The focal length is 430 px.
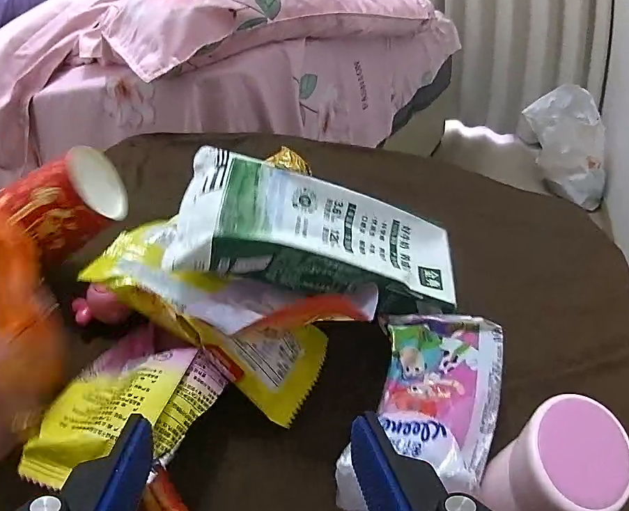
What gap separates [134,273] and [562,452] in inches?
7.71

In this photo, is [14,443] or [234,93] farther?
[234,93]

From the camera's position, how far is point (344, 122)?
0.69 meters

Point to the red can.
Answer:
(56, 210)

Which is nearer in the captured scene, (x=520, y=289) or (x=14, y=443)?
(x=14, y=443)

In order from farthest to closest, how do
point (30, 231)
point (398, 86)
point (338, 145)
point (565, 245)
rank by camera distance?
point (398, 86) > point (338, 145) > point (565, 245) > point (30, 231)

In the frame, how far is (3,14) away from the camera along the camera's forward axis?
1508mm

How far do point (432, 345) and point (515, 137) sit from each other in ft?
6.83

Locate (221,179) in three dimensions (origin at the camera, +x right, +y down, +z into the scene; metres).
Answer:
(-0.044, -0.037, 0.201)

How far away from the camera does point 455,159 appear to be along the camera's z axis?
66.85 inches

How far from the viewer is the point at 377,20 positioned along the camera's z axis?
2.075ft

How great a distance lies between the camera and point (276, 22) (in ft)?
1.57

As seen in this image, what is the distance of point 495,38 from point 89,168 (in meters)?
2.03

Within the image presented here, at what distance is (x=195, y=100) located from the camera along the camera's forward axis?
45.8 centimetres

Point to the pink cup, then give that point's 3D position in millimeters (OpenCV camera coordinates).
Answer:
(572, 461), at (88, 63, 112)

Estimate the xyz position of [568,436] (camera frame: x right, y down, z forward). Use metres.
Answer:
(0.089, 0.057, 0.119)

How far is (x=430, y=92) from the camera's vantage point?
1246mm

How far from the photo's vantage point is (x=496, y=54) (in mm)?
1750

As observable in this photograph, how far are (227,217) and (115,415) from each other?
9.7 cm
